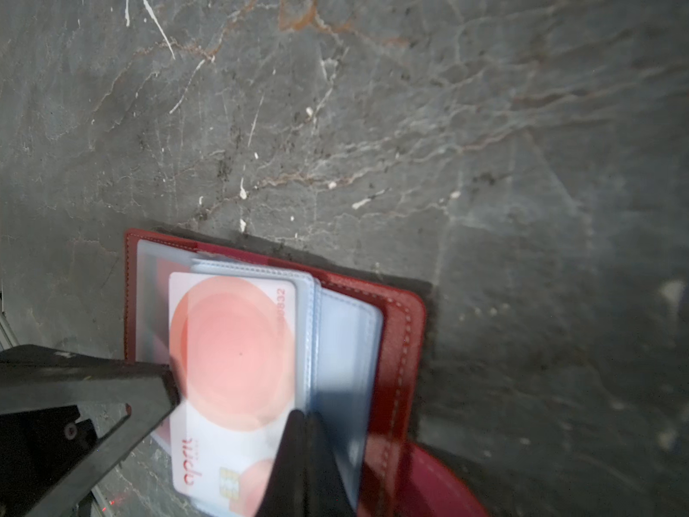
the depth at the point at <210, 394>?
0.104 meters
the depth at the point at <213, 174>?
0.122 meters
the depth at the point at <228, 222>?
0.120 meters
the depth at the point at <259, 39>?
0.106 meters
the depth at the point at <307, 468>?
0.069 meters
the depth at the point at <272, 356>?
0.095 meters
